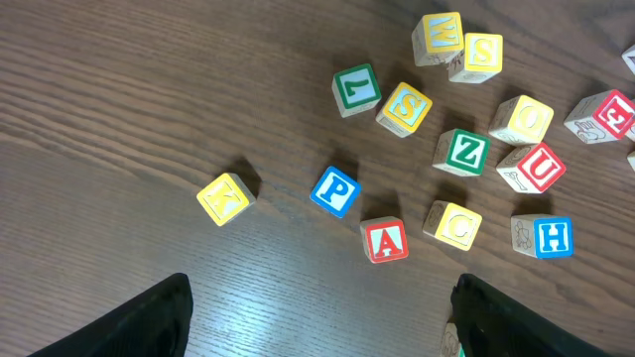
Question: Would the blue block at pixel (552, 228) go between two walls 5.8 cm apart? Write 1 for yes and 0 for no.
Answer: 1

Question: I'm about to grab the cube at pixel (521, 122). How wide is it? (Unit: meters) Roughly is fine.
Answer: Roughly 0.04 m

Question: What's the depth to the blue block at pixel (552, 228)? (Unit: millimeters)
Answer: Roughly 250 mm

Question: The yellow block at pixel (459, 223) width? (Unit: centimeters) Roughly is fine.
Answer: Roughly 3 cm

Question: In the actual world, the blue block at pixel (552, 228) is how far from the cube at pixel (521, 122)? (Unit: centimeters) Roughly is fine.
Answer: Roughly 9 cm

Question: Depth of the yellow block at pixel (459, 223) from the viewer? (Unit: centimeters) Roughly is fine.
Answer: Roughly 25 cm

